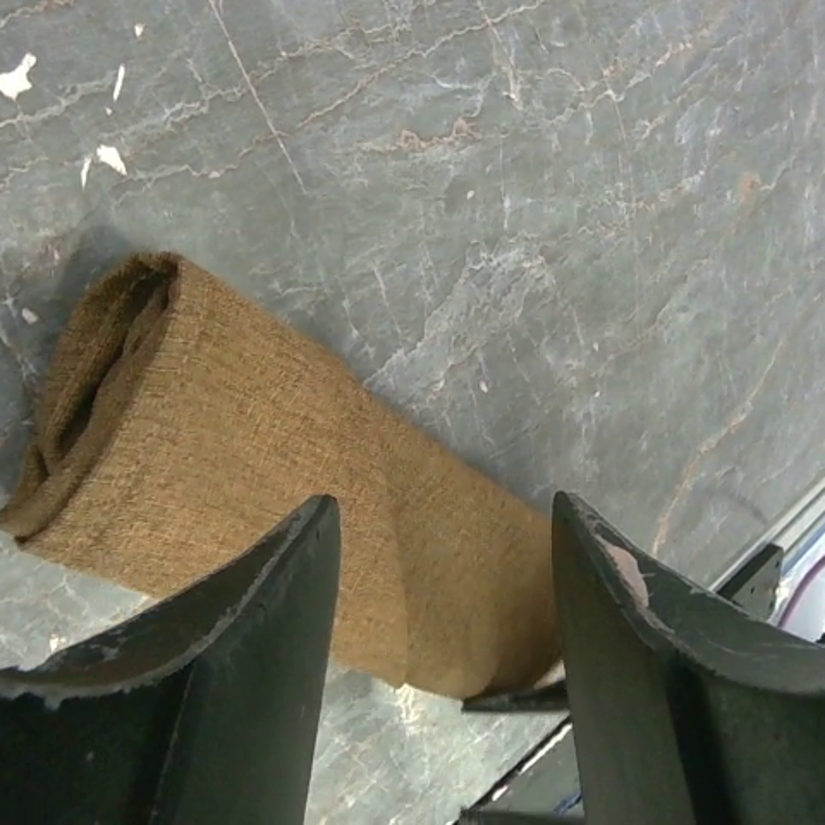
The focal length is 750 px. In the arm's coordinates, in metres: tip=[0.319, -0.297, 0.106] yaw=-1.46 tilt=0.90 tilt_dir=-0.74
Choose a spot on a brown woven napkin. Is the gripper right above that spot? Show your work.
Brown woven napkin: pixel (210, 420)
Where the gripper would land: (253, 418)
Error right in the image ≈ -0.013 m
Error up in the image ≈ 0.002 m
Image right, in the arm's axes = (cos(yaw), sin(yaw)) = (cos(-1.46), sin(-1.46)) = (0.111, -0.994)
Image up, in the arm's axes = (-sin(yaw), cos(yaw)) = (0.994, 0.111)
Move = error right × image right + error up × image up = -0.013 × (0.111, -0.994) + 0.002 × (0.994, 0.111) = (0.001, 0.013) m
Target = tip + move = (0.319, -0.297) + (0.001, 0.013) = (0.320, -0.284) m
Length of the move = √(0.001² + 0.013²) = 0.013 m
Lined up (within 0.02 m)? 0.013 < 0.02, so yes
